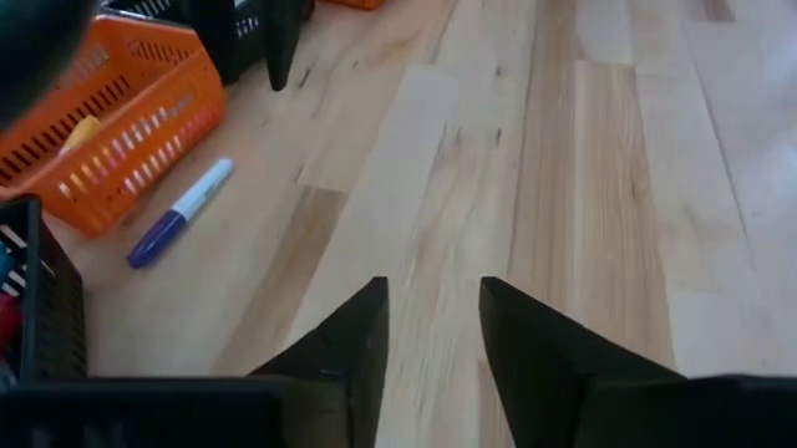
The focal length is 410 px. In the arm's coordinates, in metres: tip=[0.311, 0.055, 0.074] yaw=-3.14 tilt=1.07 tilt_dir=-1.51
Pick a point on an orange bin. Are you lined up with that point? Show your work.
Orange bin: at (118, 131)
Where the gripper would land if lowered straight down: (445, 399)
Error right in the image ≈ -0.169 m
Error up in the image ≈ 0.127 m
Image right, in the arm's axes = (cos(yaw), sin(yaw)) = (cos(-3.14), sin(-3.14)) = (-1.000, -0.002)
Image up, in the arm's axes = (-sin(yaw), cos(yaw)) = (0.002, -1.000)
Move = error right · image right + error up · image up = -0.169 · (-1.000, -0.002) + 0.127 · (0.002, -1.000) = (0.169, -0.127) m
New position = tip + move = (0.311, 0.055) + (0.169, -0.127) = (0.480, -0.072) m
Distance to move = √(0.169² + (-0.127)²) = 0.211 m
Lined up (within 0.02 m)? 0.211 ≥ 0.02, so no
